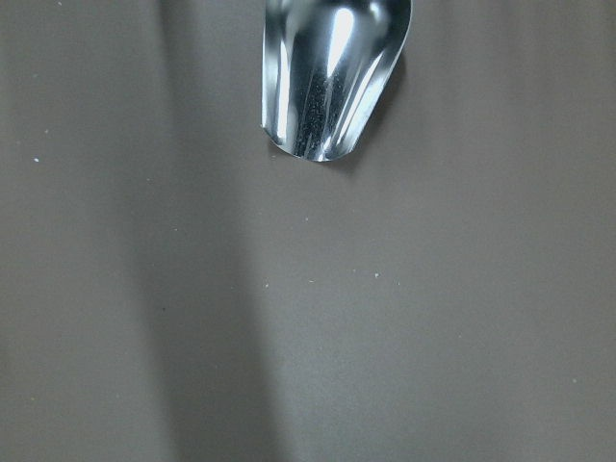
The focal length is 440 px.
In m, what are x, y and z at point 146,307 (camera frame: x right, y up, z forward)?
(-0.127, -0.061, 0.348)

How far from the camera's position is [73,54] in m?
0.333

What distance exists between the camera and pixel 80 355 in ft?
1.155

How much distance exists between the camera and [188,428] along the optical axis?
35.5cm

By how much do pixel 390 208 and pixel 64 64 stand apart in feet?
0.881

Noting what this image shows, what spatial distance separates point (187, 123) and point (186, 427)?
0.785 ft

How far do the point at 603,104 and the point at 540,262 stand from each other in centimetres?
12.5

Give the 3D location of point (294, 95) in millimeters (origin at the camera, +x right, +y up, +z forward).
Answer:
(-11, 94, 314)

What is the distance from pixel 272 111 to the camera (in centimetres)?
31.9

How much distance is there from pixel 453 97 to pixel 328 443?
0.284 metres

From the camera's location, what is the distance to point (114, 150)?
33.8 cm

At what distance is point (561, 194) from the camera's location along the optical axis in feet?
1.096

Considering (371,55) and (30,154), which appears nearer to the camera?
(371,55)

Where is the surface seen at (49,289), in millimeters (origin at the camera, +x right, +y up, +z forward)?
(-204, -47, 348)

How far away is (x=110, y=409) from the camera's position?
35.5 cm

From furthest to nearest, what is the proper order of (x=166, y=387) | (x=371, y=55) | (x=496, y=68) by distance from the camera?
(x=166, y=387)
(x=496, y=68)
(x=371, y=55)

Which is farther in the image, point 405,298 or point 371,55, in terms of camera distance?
point 405,298

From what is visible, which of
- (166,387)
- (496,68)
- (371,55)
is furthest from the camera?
(166,387)

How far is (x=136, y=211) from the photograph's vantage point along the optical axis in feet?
1.121

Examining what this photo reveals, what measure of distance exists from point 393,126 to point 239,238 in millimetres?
144

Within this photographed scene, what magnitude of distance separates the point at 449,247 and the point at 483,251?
1.01 inches

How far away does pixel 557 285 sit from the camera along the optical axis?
340 millimetres

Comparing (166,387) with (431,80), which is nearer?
(431,80)
